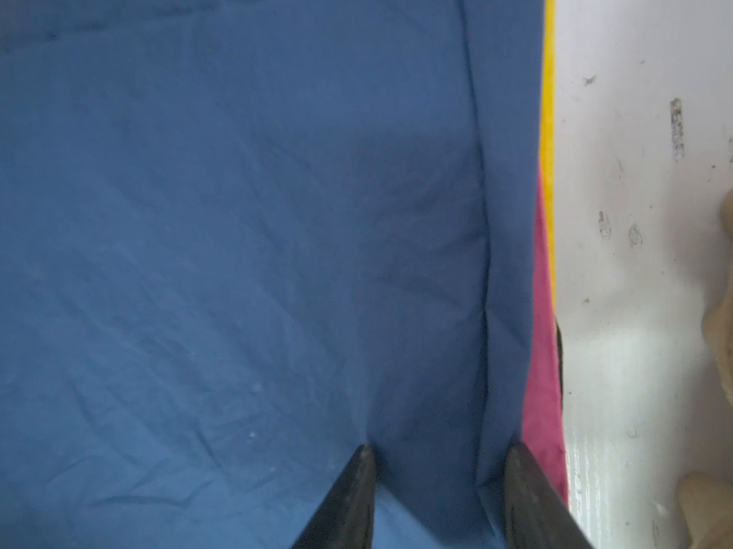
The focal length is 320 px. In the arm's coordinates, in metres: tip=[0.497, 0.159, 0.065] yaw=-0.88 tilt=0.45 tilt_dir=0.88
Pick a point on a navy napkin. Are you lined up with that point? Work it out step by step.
Navy napkin: pixel (186, 230)
Going straight down, the gripper lands at: (426, 461)
Error right in the picture ~ -0.065 m
Error up in the picture ~ 0.061 m
Picture right, in the arm's axes = (cos(yaw), sin(yaw)) = (cos(-0.88), sin(-0.88)) = (0.637, -0.771)
Picture up, in the arm's axes = (-sin(yaw), cos(yaw)) = (0.771, 0.637)
Move = error right * picture right + error up * picture up = -0.065 * (0.637, -0.771) + 0.061 * (0.771, 0.637) = (0.006, 0.089) m
Goal = tip + move = (0.497, 0.159) + (0.006, 0.089) = (0.503, 0.248) m
Distance to move = sqrt(0.006**2 + 0.089**2) = 0.089 m
Lined up (within 0.02 m)? 0.089 >= 0.02, so no
